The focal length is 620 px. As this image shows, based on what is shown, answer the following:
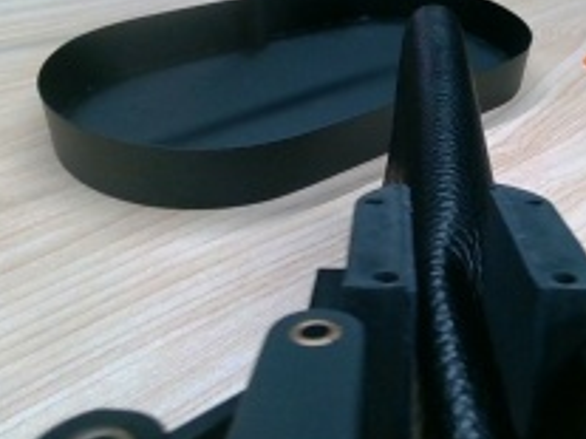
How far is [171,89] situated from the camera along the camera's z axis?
0.357 m

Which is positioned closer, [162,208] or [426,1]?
[162,208]

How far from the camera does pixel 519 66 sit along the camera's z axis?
347 mm

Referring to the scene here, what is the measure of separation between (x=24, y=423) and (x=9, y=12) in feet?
1.120

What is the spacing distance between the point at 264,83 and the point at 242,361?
0.667 ft

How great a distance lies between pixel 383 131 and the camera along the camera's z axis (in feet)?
0.980

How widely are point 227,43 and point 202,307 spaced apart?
0.222 m

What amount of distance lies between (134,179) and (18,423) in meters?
0.108

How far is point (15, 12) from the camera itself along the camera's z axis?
44.6cm

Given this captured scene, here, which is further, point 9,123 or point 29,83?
point 29,83

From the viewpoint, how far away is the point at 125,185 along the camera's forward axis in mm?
272

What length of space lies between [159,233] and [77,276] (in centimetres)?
3.5

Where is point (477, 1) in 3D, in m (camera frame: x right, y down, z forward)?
(0.130, -0.155, 0.418)

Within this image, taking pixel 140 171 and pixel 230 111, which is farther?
pixel 230 111

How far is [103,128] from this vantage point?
0.322 meters

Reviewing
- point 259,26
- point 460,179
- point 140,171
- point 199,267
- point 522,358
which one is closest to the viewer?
point 522,358

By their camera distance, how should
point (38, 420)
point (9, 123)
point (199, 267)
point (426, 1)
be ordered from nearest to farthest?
point (38, 420), point (199, 267), point (9, 123), point (426, 1)

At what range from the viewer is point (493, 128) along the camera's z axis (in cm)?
33.4

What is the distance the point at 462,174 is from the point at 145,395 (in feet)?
0.393

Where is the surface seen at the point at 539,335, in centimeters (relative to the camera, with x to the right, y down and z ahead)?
(3.0, 1.4, 7.1)

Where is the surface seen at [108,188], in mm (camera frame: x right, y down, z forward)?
(-77, -14, 277)

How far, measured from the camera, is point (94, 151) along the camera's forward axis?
0.879 ft

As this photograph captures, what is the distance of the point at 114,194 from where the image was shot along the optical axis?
0.277 meters
